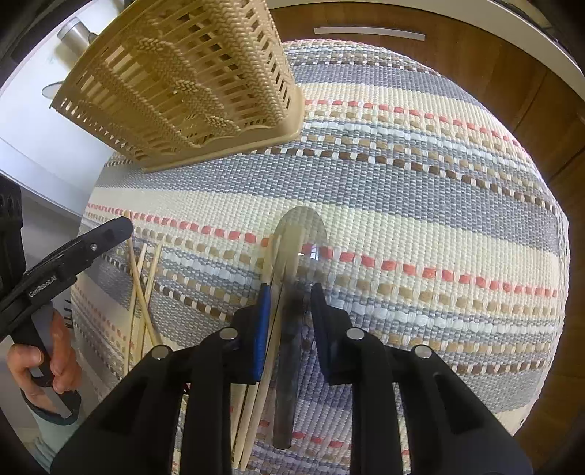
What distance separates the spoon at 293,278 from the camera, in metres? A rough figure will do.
The range from the camera to the spoon at 293,278 is 0.14 m.
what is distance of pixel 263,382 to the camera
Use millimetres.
Seen from the camera, pixel 263,382 lies at a depth of 123 mm.
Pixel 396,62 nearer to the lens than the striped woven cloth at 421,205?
Nope
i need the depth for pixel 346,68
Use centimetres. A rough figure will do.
The range from the camera to pixel 346,68 is 17 cm.
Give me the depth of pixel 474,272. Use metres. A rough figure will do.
The distance from the camera to pixel 474,272 is 0.11 m.
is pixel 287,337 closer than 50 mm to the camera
Nope
